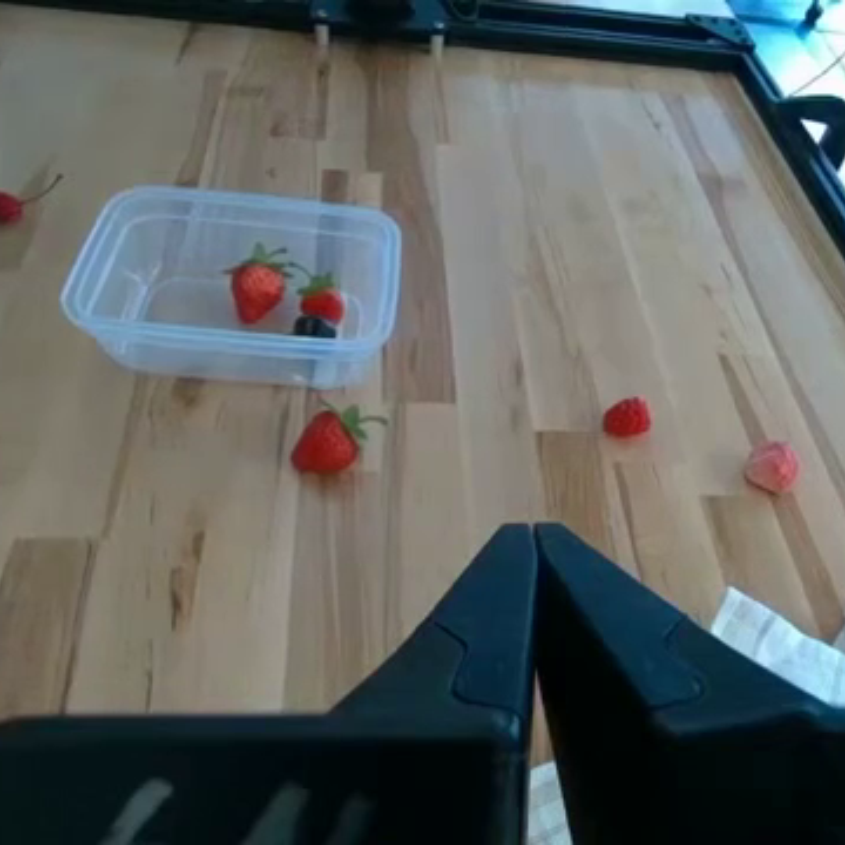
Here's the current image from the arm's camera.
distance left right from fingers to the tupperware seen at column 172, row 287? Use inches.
left: 7.6 in
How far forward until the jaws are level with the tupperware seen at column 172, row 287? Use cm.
38.2 cm
